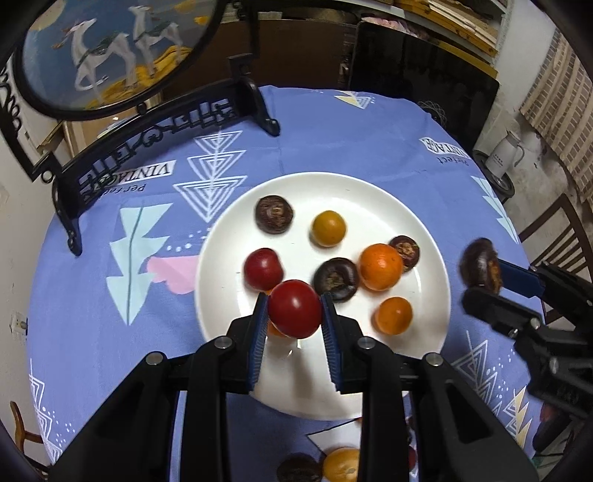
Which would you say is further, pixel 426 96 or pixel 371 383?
pixel 426 96

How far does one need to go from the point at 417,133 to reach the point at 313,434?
524 millimetres

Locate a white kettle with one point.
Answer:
(504, 156)

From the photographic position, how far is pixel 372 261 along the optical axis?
199 millimetres

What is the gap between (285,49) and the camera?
0.712 metres

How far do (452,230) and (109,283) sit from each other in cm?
46.6

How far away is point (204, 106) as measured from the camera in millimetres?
299

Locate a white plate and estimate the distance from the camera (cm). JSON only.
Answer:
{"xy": [370, 193], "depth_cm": 26.0}

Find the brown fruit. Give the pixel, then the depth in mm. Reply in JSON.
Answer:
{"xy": [480, 265], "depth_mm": 93}

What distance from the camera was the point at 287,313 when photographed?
108mm

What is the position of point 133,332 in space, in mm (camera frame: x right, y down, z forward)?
(-172, 95, 187)

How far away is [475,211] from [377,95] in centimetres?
39.3

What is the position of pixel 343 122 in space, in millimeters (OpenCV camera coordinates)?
(96, -230, 384)

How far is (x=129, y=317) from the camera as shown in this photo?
0.635 ft

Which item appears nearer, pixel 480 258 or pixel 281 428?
pixel 480 258

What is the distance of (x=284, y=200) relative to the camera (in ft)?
0.783

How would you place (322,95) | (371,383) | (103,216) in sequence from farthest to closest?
(322,95), (103,216), (371,383)

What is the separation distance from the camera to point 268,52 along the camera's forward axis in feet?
2.348

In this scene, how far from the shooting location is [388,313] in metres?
0.184

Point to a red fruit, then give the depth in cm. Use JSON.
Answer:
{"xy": [294, 307], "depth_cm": 10.8}

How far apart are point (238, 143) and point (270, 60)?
29.63 inches
